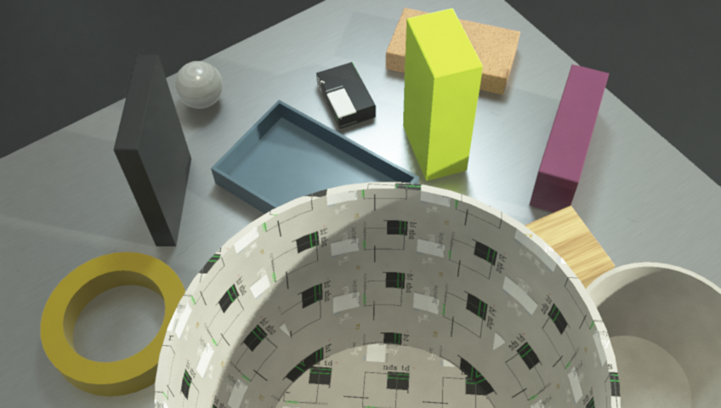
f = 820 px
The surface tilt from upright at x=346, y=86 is 90 deg.
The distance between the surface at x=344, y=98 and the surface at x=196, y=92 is 5.2 in.
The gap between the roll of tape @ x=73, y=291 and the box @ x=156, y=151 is 0.8 in.
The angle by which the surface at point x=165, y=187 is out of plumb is 0 deg.
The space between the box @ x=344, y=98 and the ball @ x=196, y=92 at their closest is 3.4 in.
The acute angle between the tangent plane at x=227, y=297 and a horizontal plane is 87 deg.
